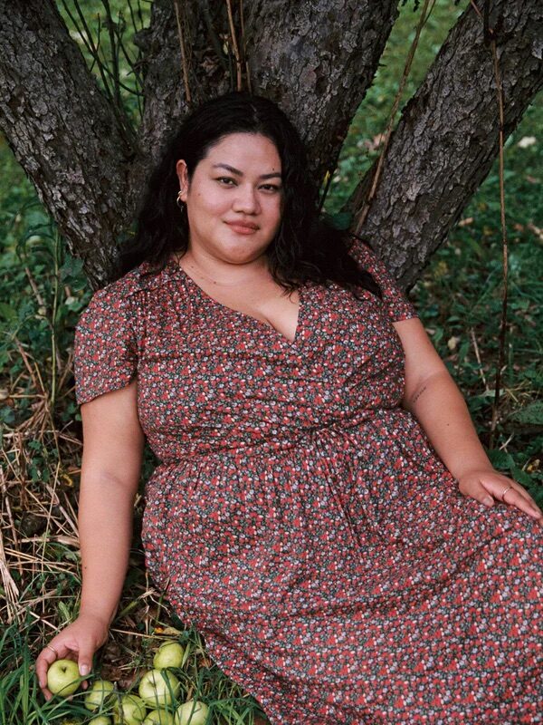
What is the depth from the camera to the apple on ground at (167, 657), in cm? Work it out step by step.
Edges: (153, 657), (184, 657)
True size across the line of sight ≈ 9.5 cm
Size in the image = 184 - 153 = 31 px
Focal length ≈ 780 px
Depth = focal length · true size / size in the image = 780 · 9.5 / 31 = 239.0 cm
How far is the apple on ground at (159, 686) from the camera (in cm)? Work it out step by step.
Edges: (138, 688), (179, 688)
True size across the line of sight ≈ 12.1 cm
Size in the image = 179 - 138 = 41 px
Depth = focal length · true size / size in the image = 780 · 12.1 / 41 = 230.2 cm
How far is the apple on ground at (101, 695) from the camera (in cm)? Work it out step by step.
Edges: (107, 680), (90, 710)
True size across the line of sight ≈ 9.9 cm
Size in the image = √((107 - 90)² + (710 - 680)²) = 34 px
Depth = focal length · true size / size in the image = 780 · 9.9 / 34 = 227.1 cm
